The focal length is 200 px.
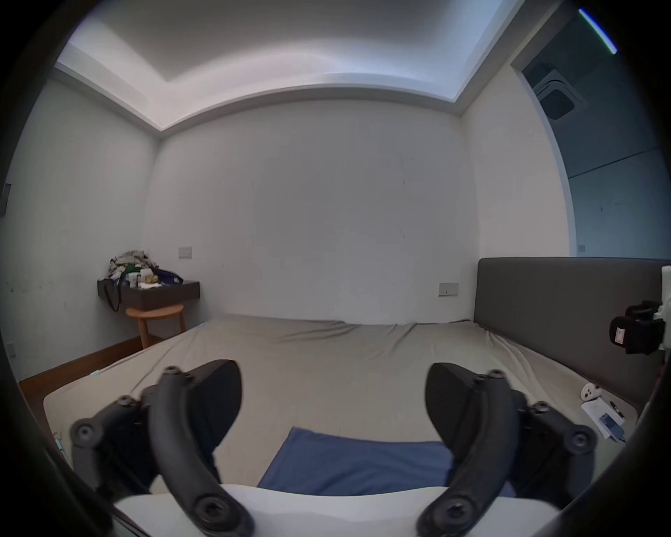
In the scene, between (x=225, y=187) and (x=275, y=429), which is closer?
(x=275, y=429)

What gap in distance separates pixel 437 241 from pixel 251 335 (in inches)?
55.61

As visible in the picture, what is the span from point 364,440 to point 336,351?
56.1 cm

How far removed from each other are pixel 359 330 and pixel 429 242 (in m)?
0.803

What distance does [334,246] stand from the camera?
1385mm

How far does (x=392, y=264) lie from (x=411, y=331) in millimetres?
487

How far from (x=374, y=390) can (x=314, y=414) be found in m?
0.237

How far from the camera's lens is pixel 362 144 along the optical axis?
1.343 meters

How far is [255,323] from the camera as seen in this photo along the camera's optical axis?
1.268 m

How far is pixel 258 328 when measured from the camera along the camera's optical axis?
117.4 centimetres

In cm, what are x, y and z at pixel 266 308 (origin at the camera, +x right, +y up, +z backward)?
(-52.0, -29.2, -142.5)

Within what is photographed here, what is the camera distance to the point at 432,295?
4.476 feet

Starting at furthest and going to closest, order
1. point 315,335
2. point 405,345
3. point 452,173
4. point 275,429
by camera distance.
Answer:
point 452,173 > point 315,335 > point 405,345 > point 275,429

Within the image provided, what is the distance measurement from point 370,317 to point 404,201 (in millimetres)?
881

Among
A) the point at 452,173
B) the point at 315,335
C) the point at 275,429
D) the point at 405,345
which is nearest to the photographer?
the point at 275,429

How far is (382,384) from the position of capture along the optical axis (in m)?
0.645

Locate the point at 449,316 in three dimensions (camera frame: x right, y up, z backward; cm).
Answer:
(88.1, -36.7, -136.2)

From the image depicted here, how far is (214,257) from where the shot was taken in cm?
143.0

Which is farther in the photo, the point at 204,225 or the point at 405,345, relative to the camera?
the point at 204,225

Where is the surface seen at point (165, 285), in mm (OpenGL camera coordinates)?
(-1217, -112, -1080)

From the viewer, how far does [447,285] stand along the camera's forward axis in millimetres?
1355

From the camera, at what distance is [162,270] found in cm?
112.8

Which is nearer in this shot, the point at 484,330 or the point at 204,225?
the point at 484,330
